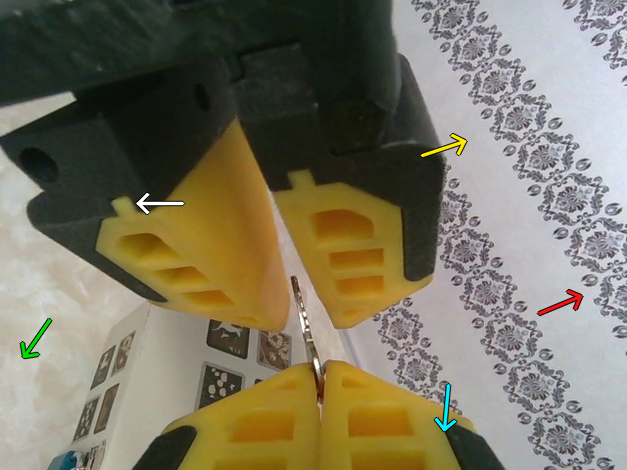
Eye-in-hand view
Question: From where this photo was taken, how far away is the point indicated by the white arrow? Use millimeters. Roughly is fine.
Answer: 62 millimetres

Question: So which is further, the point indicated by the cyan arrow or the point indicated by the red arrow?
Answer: the point indicated by the red arrow

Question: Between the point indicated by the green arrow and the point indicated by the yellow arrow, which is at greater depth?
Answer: the point indicated by the yellow arrow

